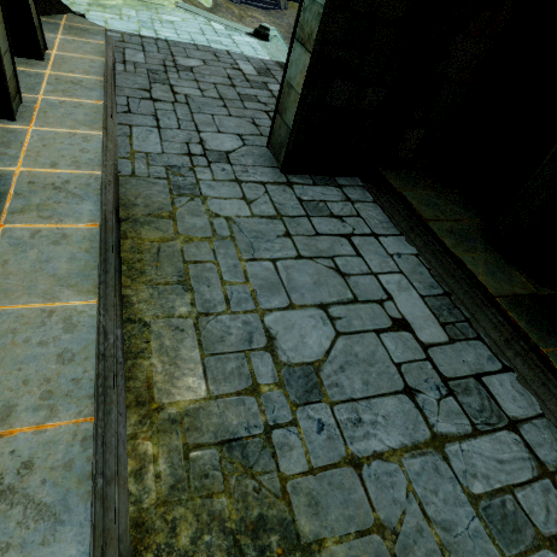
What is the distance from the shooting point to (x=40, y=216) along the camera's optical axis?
13.4 feet

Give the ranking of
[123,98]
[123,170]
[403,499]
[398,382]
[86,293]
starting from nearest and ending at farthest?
[403,499], [86,293], [398,382], [123,170], [123,98]

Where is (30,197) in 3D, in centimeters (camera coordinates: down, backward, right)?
(-93, -425, -281)

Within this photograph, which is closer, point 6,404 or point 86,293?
point 6,404

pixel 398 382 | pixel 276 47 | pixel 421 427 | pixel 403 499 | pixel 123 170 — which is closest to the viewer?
pixel 403 499

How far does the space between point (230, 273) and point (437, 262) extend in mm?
3065

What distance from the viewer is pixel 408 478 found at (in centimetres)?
335

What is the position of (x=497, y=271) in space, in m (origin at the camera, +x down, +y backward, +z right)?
(-0.10, -5.38, 2.98)

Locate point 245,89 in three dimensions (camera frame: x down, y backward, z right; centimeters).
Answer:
(-459, -923, -81)

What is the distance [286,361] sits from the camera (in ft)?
12.8

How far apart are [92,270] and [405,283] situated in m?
3.85

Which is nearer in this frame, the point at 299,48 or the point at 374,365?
the point at 374,365

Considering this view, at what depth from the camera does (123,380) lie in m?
3.31

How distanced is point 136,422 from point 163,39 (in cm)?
1118

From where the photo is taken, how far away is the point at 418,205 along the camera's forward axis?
246 inches

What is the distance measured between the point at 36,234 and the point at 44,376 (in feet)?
5.63

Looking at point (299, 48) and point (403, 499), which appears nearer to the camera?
point (403, 499)

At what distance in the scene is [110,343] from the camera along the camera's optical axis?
11.4 feet

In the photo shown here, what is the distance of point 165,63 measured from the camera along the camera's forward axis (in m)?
9.30

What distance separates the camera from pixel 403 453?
3.50 meters

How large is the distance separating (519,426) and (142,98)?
803cm

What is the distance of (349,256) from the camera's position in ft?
17.7

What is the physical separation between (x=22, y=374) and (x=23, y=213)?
2.02 metres
